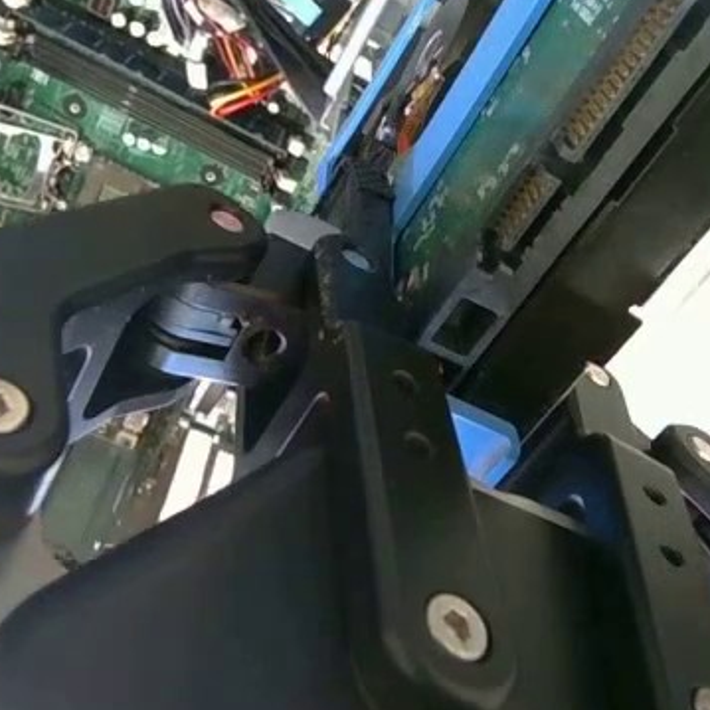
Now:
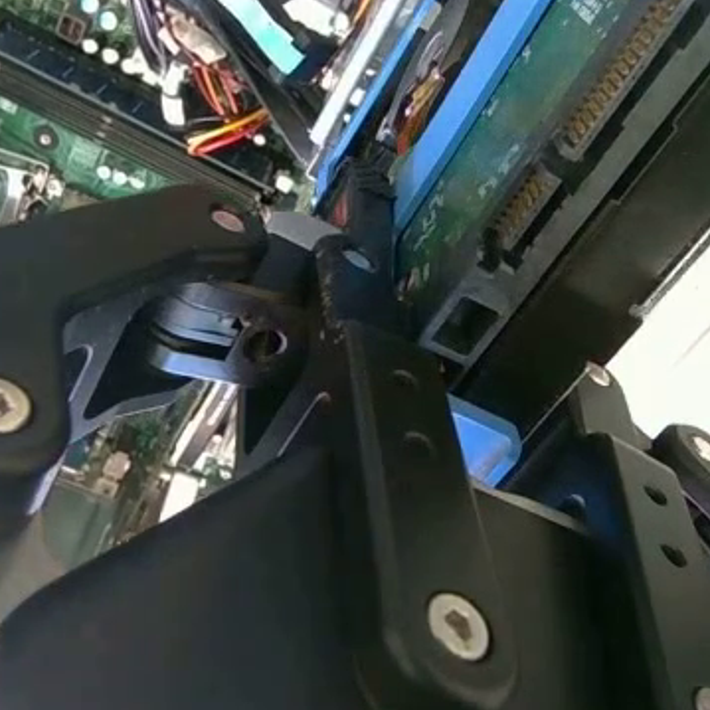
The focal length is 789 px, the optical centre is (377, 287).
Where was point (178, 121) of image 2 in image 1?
[201, 85]
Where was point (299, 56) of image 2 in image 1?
[317, 10]
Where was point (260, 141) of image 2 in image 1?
[273, 109]
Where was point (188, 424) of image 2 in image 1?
hidden
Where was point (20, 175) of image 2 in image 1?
[51, 141]
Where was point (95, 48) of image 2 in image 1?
[123, 22]
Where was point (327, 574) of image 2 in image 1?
on the gripper
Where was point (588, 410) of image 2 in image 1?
on the gripper
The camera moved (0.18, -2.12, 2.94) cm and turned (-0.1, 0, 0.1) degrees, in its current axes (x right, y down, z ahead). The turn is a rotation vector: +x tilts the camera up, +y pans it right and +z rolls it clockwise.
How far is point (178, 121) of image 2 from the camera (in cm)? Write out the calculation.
Same point in image 1: (201, 85)
Lens distortion: small
Corrected for the turn = (201, 85) rotated by (0.1, 0, -0.1) degrees = (201, 84)
Disparity in y = 84 - 121 = -37 px
Pixels from centre = 84 - 287 = -203 px
Depth = (focal length * move down - pixels from centre * move ahead) / disparity = (789 * (-2.12) - (-203) * 2.94) / (-37) = (-1672.68 - (-596.82)) / (-37) = -1075.86 / (-37) = 29.1 cm
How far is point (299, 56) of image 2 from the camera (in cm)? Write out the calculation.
Same point in image 1: (317, 10)
Lens distortion: small
Corrected for the turn = (317, 10) rotated by (0.1, 0, -0.1) degrees = (316, 9)
Disparity in y = 9 - 56 = -47 px
Pixels from centre = 9 - 287 = -278 px
Depth = (focal length * move down - pixels from centre * move ahead) / disparity = (789 * (-2.12) - (-278) * 2.94) / (-47) = (-1672.68 - (-817.32)) / (-47) = -855.36 / (-47) = 18.2 cm
